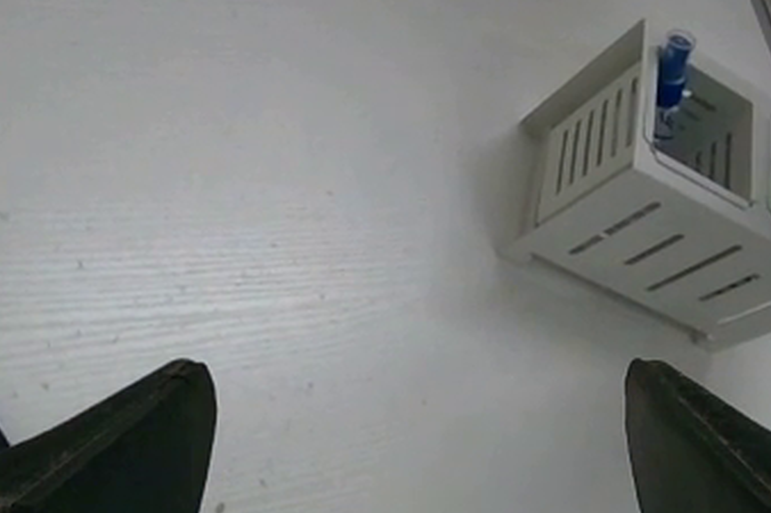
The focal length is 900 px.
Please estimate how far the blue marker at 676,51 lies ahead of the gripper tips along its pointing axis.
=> The blue marker at 676,51 is 32.4 centimeters ahead.
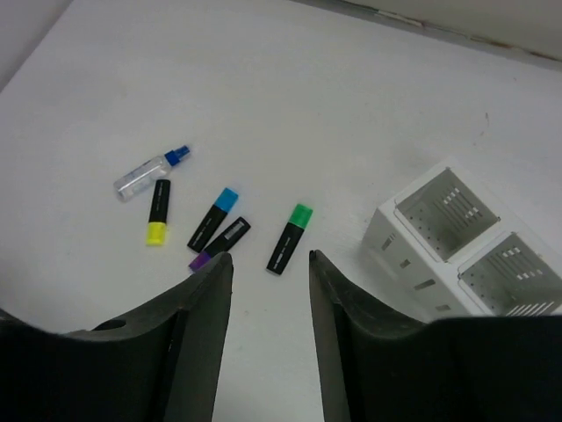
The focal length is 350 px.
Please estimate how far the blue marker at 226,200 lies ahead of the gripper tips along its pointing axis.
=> The blue marker at 226,200 is 26.4 centimeters ahead.
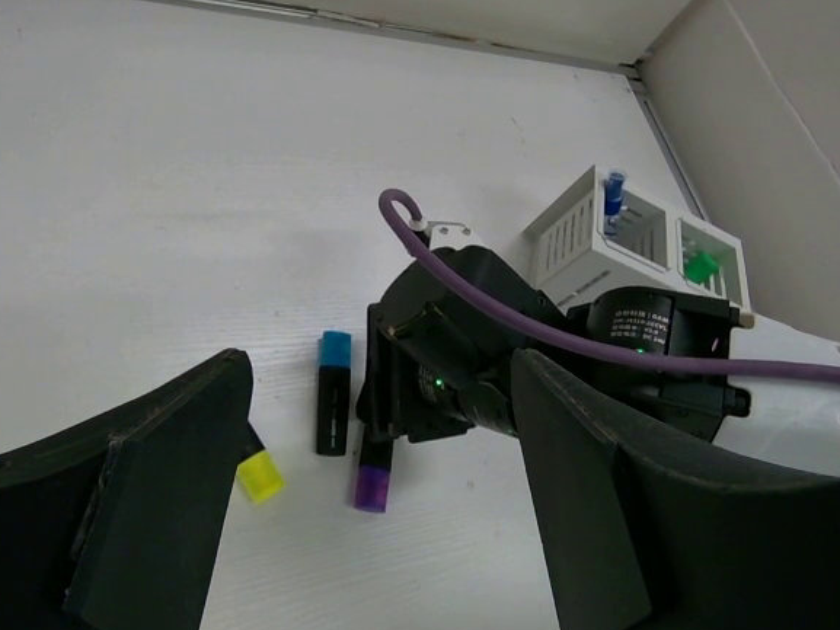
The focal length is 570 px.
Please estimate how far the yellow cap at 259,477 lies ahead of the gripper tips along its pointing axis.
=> The yellow cap at 259,477 is 8.0 centimeters ahead.
